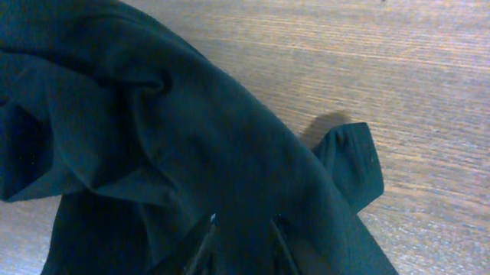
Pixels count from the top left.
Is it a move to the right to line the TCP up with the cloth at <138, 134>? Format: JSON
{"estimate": false}
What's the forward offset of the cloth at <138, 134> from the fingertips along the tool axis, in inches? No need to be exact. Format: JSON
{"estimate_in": 3}
